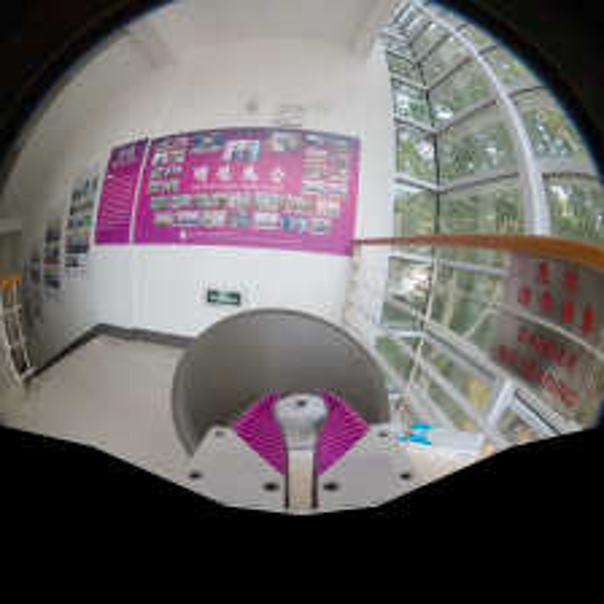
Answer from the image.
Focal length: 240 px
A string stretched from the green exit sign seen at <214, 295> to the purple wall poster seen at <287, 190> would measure 118.5 centimeters.
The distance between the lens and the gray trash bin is 92.4 centimeters.
